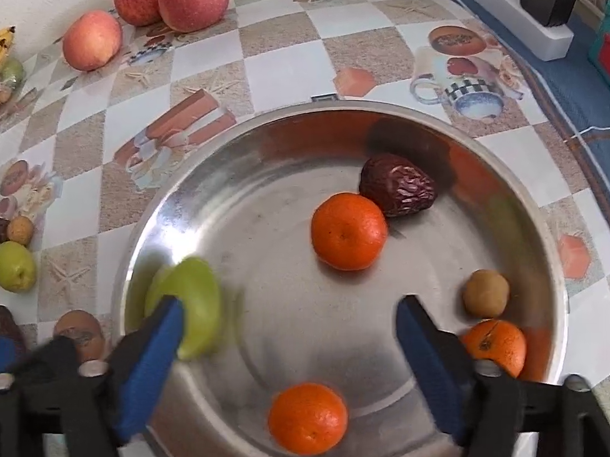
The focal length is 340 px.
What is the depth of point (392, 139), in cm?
19.4
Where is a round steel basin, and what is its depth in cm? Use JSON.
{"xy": [548, 251], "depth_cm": 13.5}
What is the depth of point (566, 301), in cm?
12.2
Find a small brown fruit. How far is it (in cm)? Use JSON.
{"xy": [486, 293], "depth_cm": 15.1}
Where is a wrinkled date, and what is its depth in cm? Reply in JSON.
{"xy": [398, 185], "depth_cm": 17.2}
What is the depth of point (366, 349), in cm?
16.5
